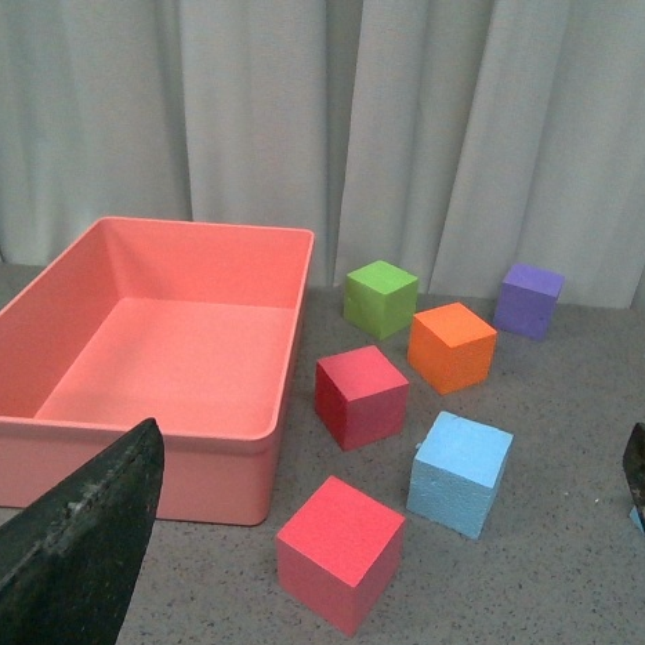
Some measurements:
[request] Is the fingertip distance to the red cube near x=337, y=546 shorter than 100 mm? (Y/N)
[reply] N
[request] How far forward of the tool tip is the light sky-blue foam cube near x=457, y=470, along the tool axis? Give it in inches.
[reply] 8.3 in
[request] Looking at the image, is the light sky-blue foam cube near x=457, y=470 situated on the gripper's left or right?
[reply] right
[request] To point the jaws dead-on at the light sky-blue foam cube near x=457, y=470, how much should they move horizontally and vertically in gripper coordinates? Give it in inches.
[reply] right: 2.9 in and down: 8.1 in
